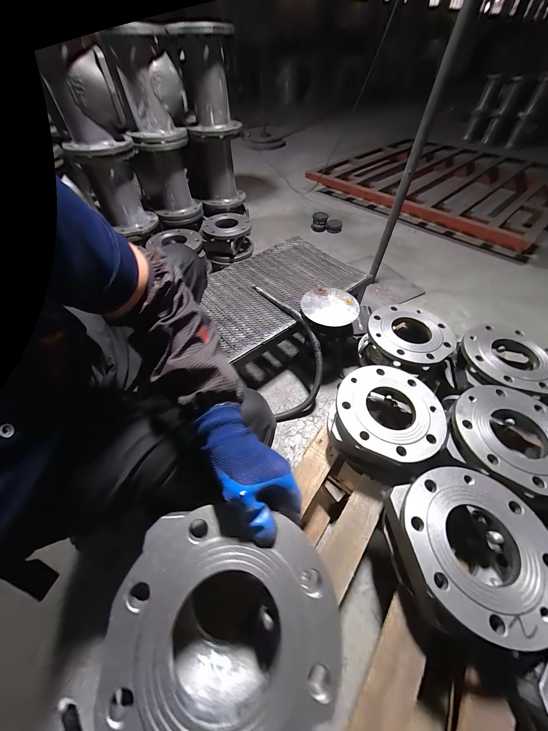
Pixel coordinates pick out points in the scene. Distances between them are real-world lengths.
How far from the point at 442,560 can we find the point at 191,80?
54.36 inches

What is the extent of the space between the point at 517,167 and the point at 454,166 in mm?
365

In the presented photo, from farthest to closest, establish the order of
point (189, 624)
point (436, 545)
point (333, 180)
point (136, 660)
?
point (333, 180), point (436, 545), point (189, 624), point (136, 660)

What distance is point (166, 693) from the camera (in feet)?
0.661

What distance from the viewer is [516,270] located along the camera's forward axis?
112.4cm

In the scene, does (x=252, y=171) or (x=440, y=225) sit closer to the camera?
(x=440, y=225)

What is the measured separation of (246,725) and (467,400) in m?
0.578

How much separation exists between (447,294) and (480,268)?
255 mm

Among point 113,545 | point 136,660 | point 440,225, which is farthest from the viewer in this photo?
point 440,225

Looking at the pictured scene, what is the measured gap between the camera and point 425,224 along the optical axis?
137.3 centimetres

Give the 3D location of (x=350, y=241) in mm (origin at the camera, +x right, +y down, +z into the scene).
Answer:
(447, -728, 1431)

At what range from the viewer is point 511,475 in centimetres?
42.4

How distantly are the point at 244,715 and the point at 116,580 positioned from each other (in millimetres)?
511

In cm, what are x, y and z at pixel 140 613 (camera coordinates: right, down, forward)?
(-12.1, 22.5, 22.1)

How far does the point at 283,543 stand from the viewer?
25.7 centimetres

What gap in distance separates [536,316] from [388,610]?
3.983 feet

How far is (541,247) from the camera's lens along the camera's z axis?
1.286 metres

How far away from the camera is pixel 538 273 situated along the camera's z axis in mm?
1113

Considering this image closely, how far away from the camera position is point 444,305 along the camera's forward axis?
1.037 m

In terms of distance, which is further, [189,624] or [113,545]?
[113,545]

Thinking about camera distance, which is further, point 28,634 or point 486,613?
point 28,634

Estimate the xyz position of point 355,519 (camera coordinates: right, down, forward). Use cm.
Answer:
(16.4, 30.8, 48.8)

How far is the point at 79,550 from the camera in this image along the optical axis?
1.842 ft
